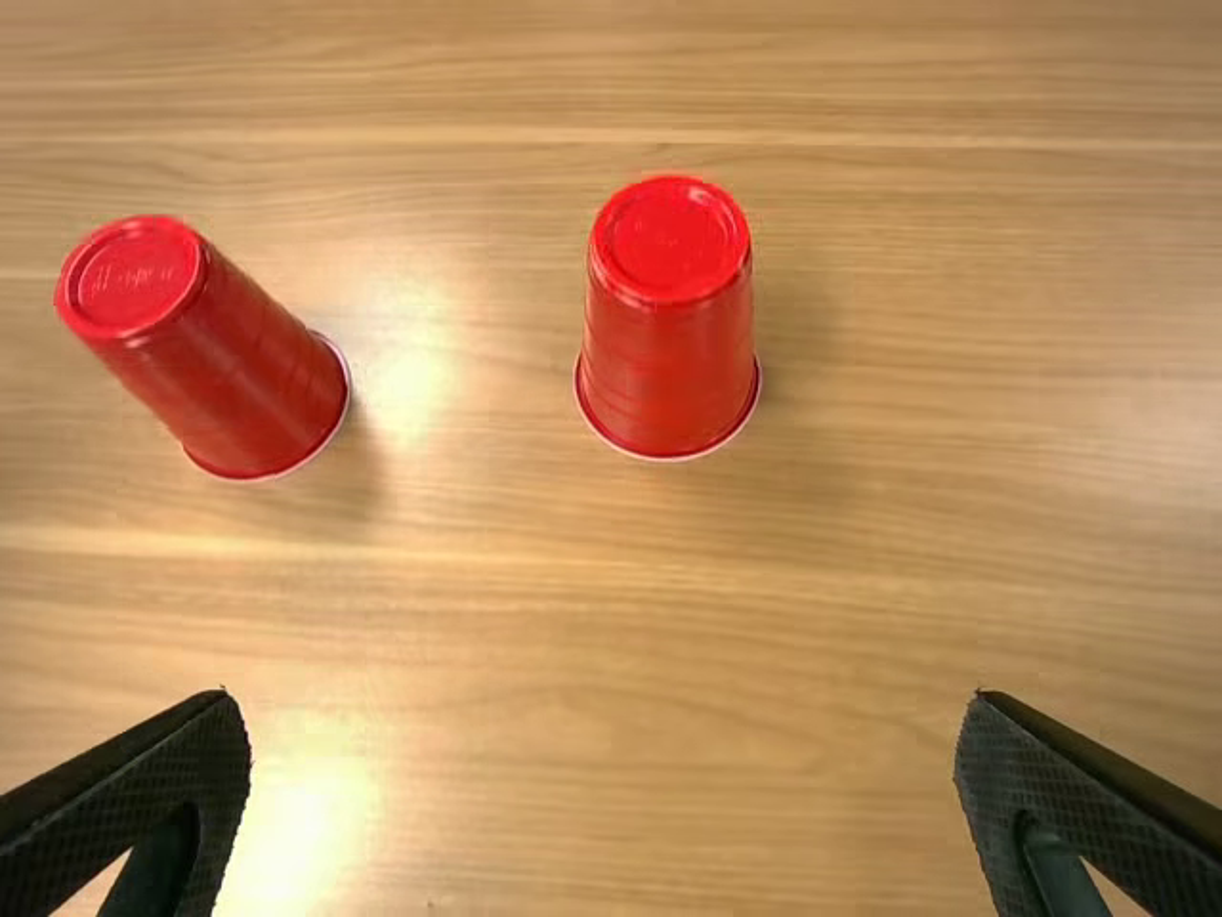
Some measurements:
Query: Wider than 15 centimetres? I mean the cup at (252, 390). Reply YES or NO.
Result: NO
